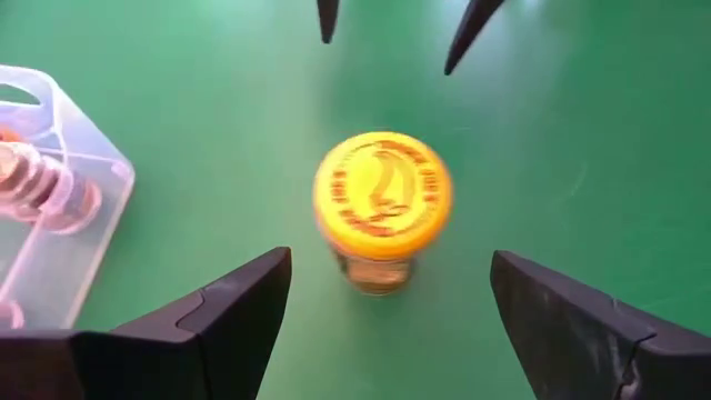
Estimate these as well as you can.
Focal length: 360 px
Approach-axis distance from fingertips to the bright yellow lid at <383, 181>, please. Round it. 4 cm.
